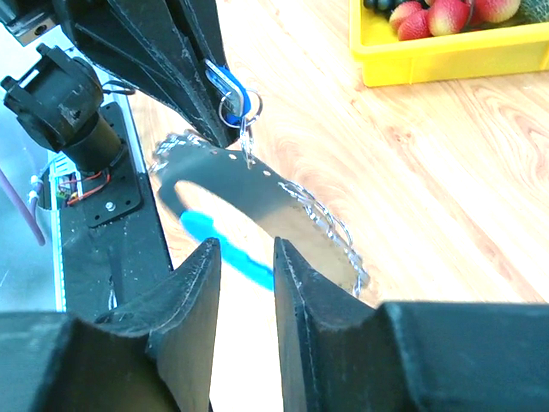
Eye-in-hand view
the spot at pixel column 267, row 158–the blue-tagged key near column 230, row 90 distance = 11 inches
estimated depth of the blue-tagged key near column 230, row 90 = 6 inches
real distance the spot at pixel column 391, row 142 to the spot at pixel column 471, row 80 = 5 inches
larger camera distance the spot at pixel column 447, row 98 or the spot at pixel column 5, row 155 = The spot at pixel column 5, row 155
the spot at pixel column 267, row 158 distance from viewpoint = 16 inches
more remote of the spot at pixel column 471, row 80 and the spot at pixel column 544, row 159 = The spot at pixel column 471, row 80
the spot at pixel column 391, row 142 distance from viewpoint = 16 inches
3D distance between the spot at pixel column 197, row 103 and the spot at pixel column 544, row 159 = 14 inches
